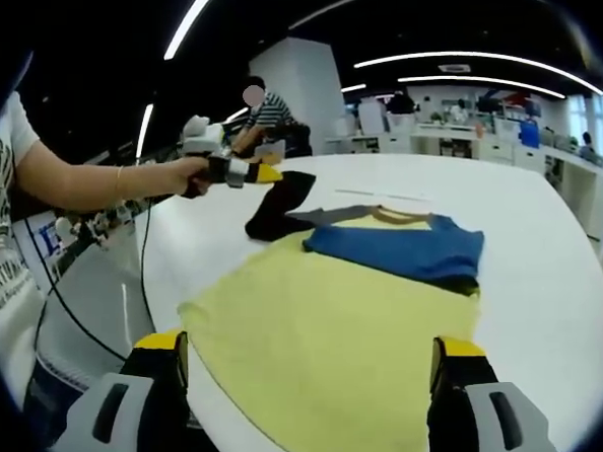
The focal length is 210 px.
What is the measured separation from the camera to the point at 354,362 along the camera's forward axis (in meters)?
0.171

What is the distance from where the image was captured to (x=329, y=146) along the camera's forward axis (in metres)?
2.943

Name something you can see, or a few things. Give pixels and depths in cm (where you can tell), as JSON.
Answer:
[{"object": "large white table", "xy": [538, 220]}, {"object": "tan collar", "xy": [396, 216], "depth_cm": 39.9}, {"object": "blue sleeve", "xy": [401, 245], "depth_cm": 30.7}, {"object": "T-shirt", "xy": [345, 332], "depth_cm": 20.5}]

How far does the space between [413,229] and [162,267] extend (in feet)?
1.809

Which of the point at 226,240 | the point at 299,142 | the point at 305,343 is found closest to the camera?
the point at 305,343

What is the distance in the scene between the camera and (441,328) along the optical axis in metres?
0.170

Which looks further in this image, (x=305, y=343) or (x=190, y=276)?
(x=190, y=276)

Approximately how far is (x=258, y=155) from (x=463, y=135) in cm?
206.1

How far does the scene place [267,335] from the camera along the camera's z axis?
0.223 m

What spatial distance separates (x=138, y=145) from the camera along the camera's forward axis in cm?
349.8

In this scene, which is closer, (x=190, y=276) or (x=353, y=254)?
(x=353, y=254)

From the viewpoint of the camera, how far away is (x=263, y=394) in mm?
155

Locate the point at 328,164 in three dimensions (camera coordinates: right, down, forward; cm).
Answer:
(13.0, -30.0, 101.5)

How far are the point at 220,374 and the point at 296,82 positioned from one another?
10.475ft

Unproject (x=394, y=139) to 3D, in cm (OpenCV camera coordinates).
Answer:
(103.1, -98.4, 211.7)

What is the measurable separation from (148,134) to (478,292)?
17.293ft

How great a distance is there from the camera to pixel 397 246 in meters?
0.306

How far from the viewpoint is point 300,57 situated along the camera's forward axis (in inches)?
97.75
